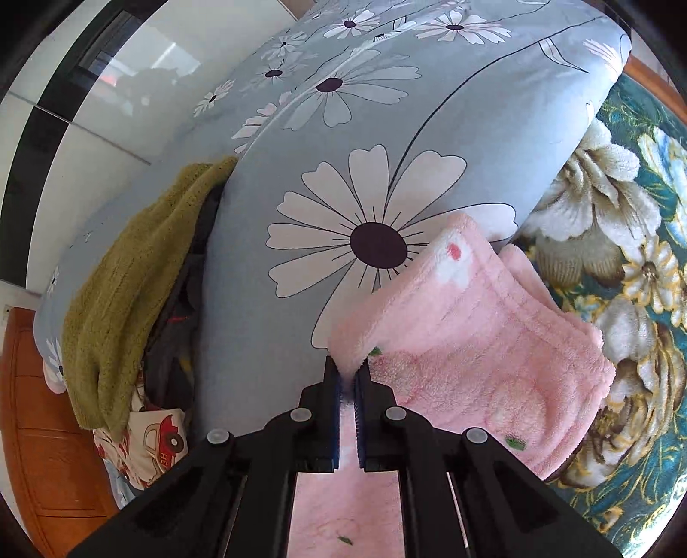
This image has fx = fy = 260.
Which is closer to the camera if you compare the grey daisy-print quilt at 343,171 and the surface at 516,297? The surface at 516,297
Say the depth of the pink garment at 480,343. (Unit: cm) About 12.5 cm
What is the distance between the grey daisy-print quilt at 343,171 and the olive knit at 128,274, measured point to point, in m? About 0.247 m
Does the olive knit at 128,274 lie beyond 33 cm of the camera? Nope
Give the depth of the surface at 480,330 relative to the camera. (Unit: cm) About 12.7 cm
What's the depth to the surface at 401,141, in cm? About 19.9 cm
